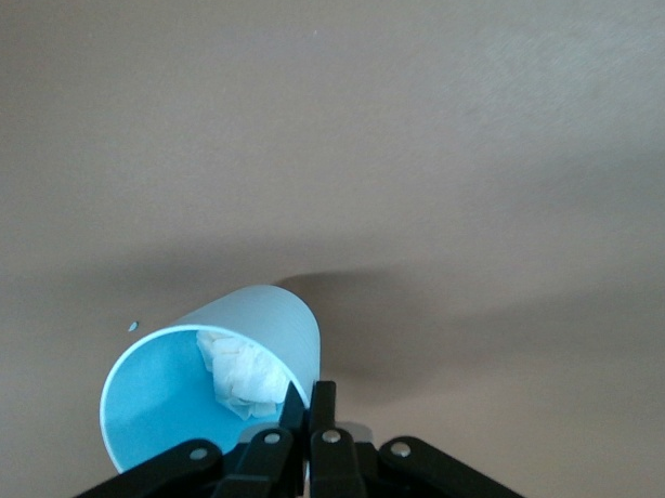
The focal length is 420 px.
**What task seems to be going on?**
The gripper seems to be handling a tipped cup with a crumpled white wad inside, perhaps to pick it up or empty it.

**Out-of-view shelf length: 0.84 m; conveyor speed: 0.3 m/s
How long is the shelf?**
0.84 m

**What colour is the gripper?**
Black

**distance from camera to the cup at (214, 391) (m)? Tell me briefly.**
About 0.199 metres from the camera.

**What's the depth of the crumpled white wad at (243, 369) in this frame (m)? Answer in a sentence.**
It's roughly 0.197 metres from the lens.

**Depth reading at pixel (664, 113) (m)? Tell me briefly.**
Around 0.195 metres.

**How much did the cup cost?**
I can't tell the cup's price from a photo.

